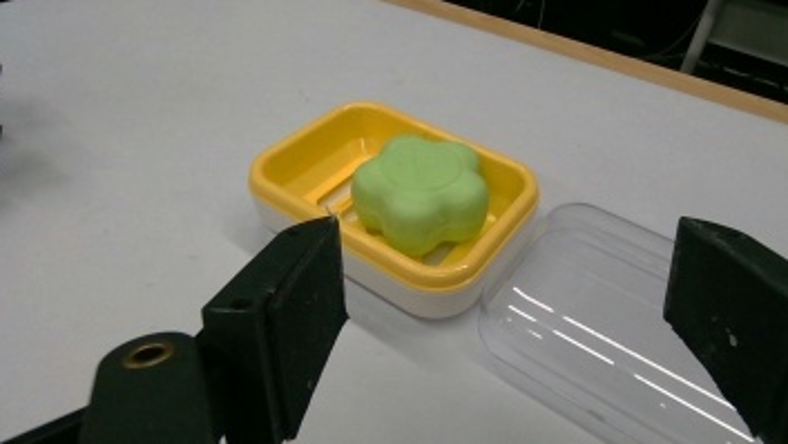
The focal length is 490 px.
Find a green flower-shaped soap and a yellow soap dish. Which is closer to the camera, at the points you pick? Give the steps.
Green flower-shaped soap: pixel (420, 190), depth ~ 21.6 cm
Yellow soap dish: pixel (284, 161), depth ~ 25.1 cm
Depths: 21.6 < 25.1
Closer to the camera: green flower-shaped soap
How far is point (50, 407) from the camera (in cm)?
18.6
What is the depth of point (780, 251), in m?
0.27
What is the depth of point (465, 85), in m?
0.37
